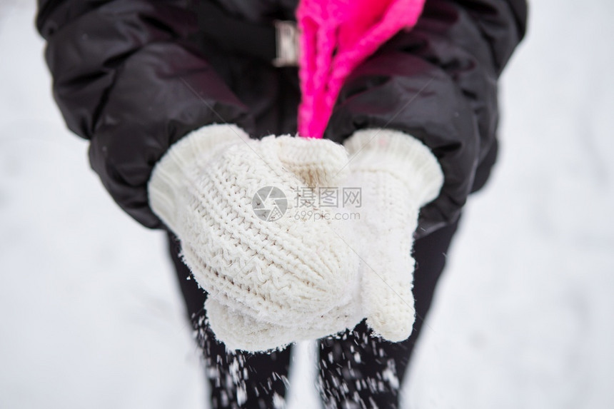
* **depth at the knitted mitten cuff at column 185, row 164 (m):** 0.560
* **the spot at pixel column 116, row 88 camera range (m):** 0.582
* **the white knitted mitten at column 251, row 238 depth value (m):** 0.471
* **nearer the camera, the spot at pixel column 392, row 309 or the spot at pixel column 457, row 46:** spot at pixel column 392, row 309
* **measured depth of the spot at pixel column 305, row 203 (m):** 0.480
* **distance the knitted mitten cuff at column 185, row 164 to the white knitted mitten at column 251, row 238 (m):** 0.126
